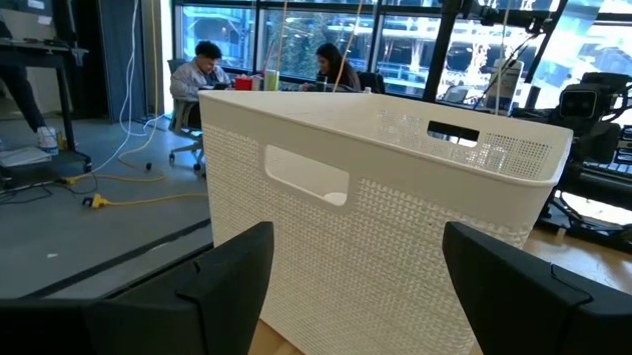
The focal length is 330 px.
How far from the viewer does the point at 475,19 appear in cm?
111.3

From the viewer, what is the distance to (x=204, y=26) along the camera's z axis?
13.769 ft

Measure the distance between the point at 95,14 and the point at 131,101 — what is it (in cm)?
96.6

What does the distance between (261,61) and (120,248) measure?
9.441 ft

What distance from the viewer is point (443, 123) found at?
51.3 centimetres

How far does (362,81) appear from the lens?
9.754 ft

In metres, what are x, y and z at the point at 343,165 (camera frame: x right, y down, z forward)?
(0.018, -0.008, 0.213)

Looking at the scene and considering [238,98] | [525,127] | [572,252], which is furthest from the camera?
[572,252]

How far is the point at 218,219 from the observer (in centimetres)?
33.8

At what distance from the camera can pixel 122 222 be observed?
2.06 metres

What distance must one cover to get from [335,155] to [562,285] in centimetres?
16.1

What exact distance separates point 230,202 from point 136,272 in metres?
1.63

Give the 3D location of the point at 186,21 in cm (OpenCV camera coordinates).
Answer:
(-169.6, -205.3, 426.9)

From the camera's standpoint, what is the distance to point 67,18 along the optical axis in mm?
3253

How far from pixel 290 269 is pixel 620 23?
11.884 ft

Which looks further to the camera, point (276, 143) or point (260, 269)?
point (276, 143)

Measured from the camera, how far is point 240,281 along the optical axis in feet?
0.26

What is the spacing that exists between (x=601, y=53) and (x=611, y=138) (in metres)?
3.09

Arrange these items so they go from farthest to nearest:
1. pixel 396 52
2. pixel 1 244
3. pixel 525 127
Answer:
pixel 396 52, pixel 1 244, pixel 525 127

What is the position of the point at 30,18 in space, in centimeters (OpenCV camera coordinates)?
(-258.6, -144.3, 296.7)

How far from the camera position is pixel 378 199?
20.2 centimetres

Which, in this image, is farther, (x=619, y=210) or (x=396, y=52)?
(x=396, y=52)

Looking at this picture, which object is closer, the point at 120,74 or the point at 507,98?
the point at 507,98
